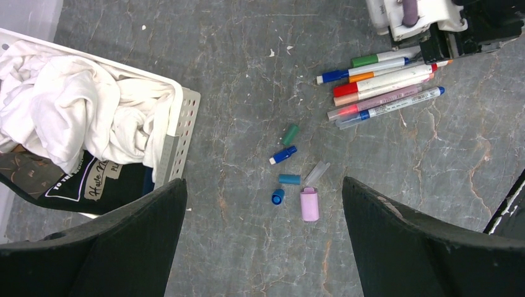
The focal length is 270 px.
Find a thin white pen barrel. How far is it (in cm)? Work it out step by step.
Location: (392, 63)
Opposite edges: (348, 73), (404, 60)
Apparent size = √((404 - 348)² + (73 - 60)²) = 57 px
True size ≈ 6.8 cm
Distance = focal length · true size / apparent size = 270 · 6.8 / 57 = 32.2 cm
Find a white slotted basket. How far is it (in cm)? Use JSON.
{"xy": [182, 111], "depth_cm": 34.7}
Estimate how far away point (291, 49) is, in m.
0.363
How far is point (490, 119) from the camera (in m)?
0.326
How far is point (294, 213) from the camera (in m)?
0.390
